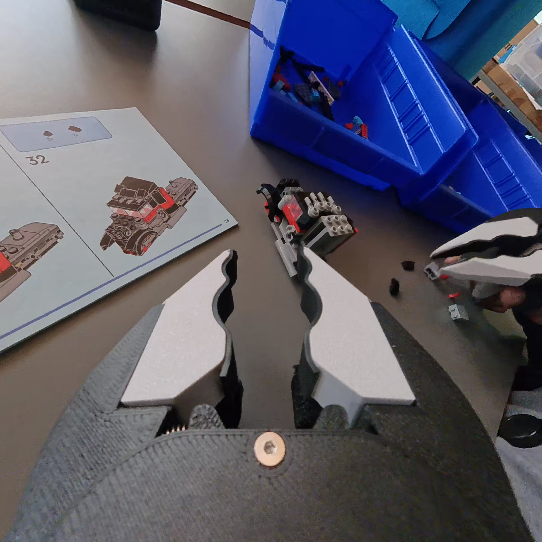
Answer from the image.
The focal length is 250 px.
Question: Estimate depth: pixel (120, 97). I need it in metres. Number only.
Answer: 0.206

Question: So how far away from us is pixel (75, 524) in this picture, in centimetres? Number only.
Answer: 4.0

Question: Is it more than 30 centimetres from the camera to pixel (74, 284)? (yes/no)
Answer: no

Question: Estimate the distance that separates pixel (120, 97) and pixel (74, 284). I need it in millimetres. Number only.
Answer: 166

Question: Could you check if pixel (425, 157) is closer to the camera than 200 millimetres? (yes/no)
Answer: no

